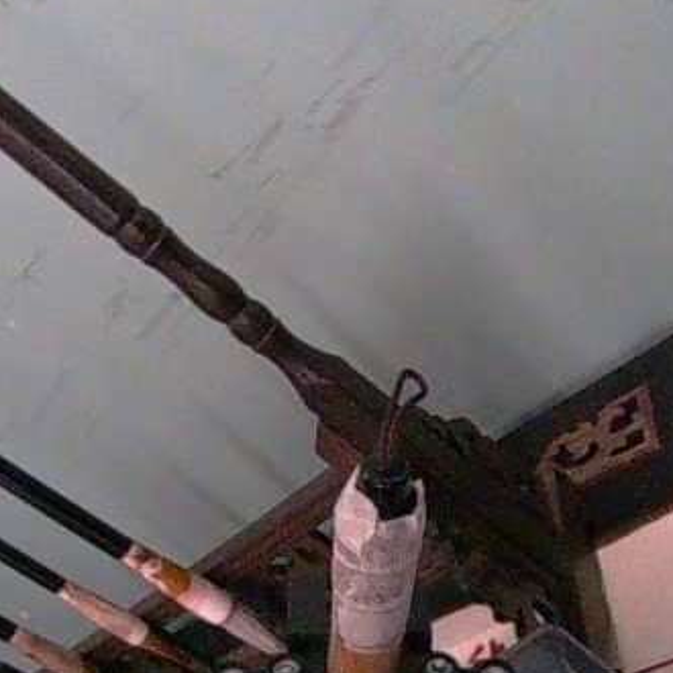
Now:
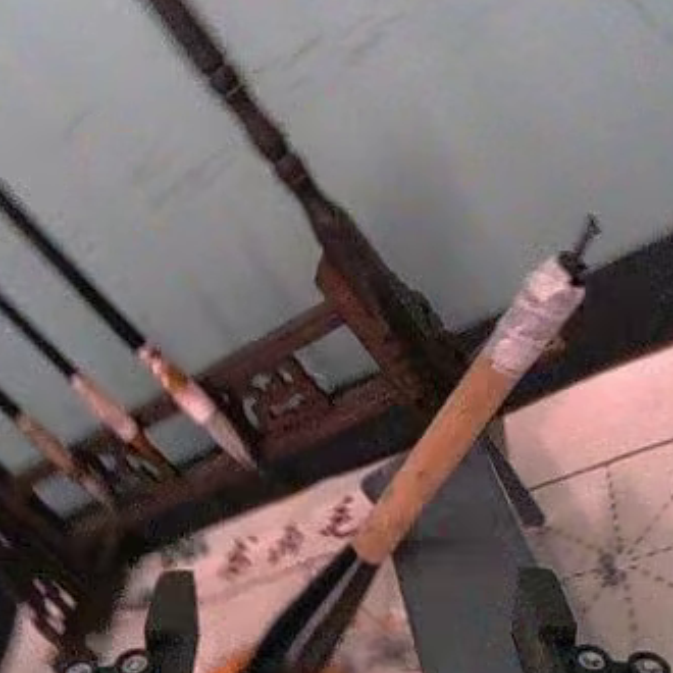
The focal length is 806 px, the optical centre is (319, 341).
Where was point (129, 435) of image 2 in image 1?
[138, 640]
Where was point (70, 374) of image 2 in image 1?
[56, 588]
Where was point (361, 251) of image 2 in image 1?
[366, 401]
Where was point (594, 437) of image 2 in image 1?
out of view
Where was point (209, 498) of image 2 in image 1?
hidden
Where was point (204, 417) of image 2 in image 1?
[218, 615]
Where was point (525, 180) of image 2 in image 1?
[573, 237]
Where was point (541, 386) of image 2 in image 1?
[642, 502]
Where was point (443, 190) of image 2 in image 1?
[473, 265]
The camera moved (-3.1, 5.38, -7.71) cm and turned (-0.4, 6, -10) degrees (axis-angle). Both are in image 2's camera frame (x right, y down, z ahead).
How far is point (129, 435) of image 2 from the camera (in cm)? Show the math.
Same point in image 1: (138, 640)
Lens distortion: small
Without the rotation = (138, 640) rotated by (0.4, -6, 10) degrees = (-3, 599)
Disparity in y = 599 - 435 = 164 px
Pixels from centre = 599 - 341 = 258 px
Depth = (focal length * move down - pixels from centre * move ahead) / disparity = (806 * 5.38 - 258 * (-7.71)) / 164 = (4336.28 - (-1989.18)) / 164 = 6325.46 / 164 = 38.6 cm
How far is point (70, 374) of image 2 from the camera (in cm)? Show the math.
Same point in image 1: (56, 588)
Lens distortion: small
Without the rotation = (56, 588) rotated by (0.4, -6, 10) degrees = (-81, 534)
Disparity in y = 534 - 374 = 160 px
Pixels from centre = 534 - 341 = 193 px
Depth = (focal length * move down - pixels from centre * move ahead) / disparity = (806 * 5.38 - 193 * (-7.71)) / 160 = (4336.28 - (-1488.03)) / 160 = 5824.31 / 160 = 36.4 cm
